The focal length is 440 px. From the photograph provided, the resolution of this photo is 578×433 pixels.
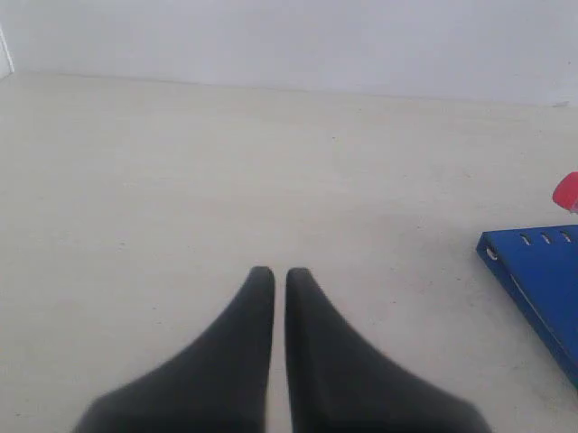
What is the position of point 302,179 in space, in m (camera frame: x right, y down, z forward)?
(0.017, -0.019, 0.474)

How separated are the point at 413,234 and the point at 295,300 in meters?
0.331

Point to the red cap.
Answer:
[569, 191]

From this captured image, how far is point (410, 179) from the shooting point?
48.1 cm

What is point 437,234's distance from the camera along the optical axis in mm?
408

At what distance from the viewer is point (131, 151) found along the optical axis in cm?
50.5

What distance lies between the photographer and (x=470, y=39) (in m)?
0.607

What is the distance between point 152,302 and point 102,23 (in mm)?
459

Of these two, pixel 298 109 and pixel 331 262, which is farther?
pixel 298 109

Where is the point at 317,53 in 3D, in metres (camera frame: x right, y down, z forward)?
(0.043, -0.202, 0.629)

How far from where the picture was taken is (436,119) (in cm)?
60.5

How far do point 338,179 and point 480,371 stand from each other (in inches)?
9.25

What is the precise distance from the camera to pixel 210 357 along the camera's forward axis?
71mm

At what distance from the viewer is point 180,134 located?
54.1 centimetres

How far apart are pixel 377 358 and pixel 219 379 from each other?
0.027m

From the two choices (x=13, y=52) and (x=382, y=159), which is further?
(x=13, y=52)

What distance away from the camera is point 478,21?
59.1cm
